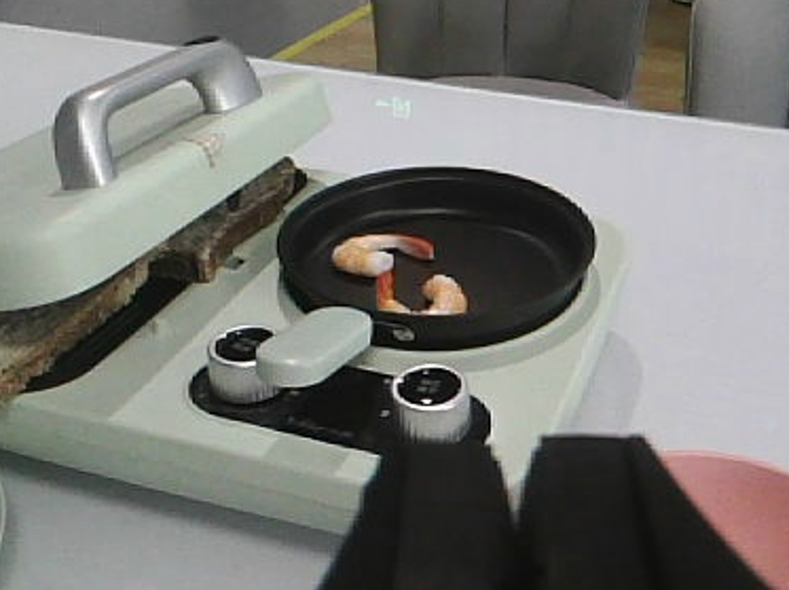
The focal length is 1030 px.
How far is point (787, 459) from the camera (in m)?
0.50
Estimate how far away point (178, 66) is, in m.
0.50
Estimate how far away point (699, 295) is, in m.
0.63
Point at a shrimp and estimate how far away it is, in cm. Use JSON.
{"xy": [362, 256], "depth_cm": 53.9}
